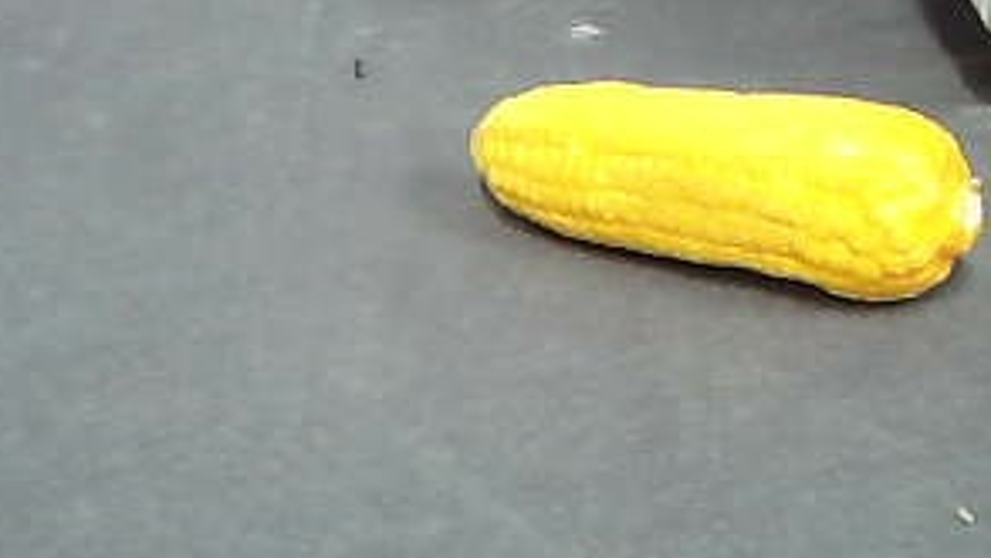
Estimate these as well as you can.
grip width for the elongated bumpy yellow-orange vegetable (cm) = 4.2
